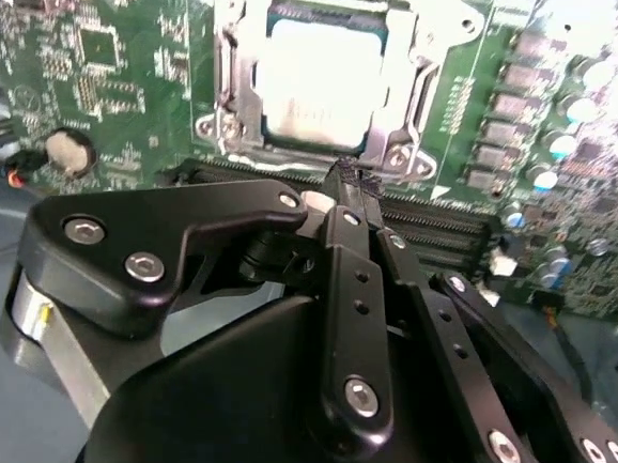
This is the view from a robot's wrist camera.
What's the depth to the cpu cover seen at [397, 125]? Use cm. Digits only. 16.1
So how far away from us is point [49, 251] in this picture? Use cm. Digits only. 6.7
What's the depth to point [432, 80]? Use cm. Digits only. 15.0
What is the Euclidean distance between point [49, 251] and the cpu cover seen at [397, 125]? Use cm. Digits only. 12.8
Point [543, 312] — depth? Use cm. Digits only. 20.5
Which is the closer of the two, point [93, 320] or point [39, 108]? point [93, 320]
